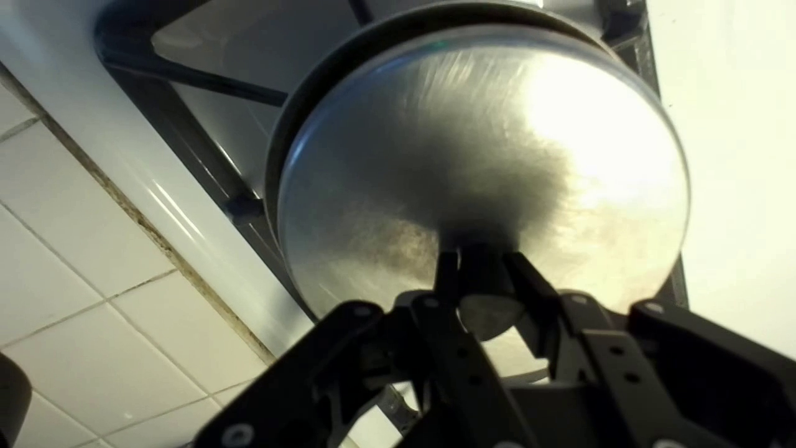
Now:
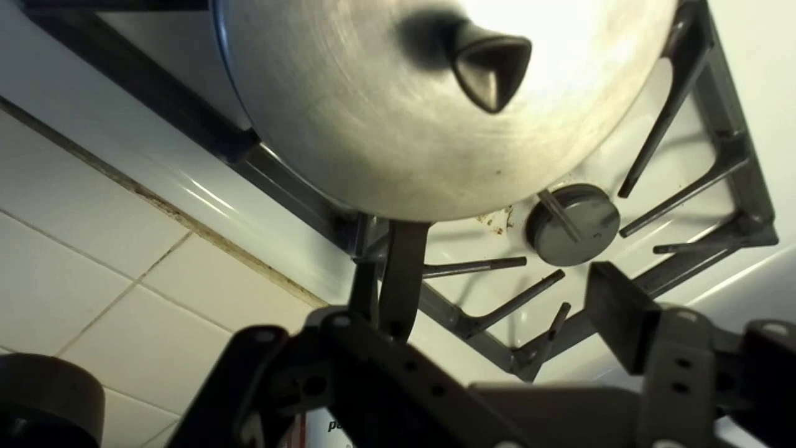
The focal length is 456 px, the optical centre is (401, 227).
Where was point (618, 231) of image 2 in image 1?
hidden
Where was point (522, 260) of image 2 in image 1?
hidden
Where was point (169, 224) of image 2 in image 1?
[159, 258]
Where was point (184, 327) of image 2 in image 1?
[135, 352]
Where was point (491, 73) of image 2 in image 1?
moved
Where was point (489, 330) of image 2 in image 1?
hidden
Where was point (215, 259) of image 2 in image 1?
[189, 298]
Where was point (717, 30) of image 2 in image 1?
hidden
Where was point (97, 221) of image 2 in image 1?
[91, 238]
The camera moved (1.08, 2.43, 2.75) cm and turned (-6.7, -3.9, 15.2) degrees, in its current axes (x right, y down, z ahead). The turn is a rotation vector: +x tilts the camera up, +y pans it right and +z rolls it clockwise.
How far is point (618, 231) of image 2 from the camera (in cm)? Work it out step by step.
Same point in image 1: hidden, so can't triangulate
Estimated depth ≈ 35.9 cm
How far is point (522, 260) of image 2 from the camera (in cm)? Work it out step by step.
Same point in image 1: hidden, so can't triangulate
Estimated depth ≈ 31.8 cm
